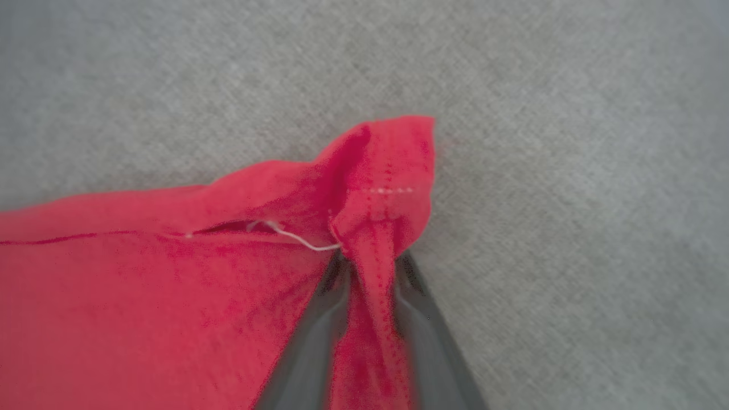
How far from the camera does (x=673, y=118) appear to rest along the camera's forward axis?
0.090 metres

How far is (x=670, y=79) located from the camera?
90 mm
